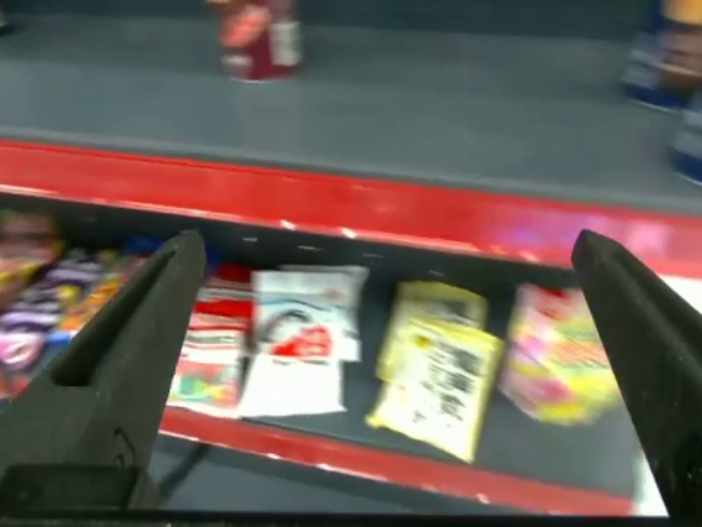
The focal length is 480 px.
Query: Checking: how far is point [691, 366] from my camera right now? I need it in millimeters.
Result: Approx. 80 millimeters
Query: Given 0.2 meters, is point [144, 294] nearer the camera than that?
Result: Yes
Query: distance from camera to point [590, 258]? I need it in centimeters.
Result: Approx. 11.9 centimeters
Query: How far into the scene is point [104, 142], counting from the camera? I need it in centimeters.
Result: Approx. 34.7 centimeters
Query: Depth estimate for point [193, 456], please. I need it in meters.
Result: Approx. 1.006 meters
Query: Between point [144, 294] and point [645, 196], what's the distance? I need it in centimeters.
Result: Approx. 29.1 centimeters
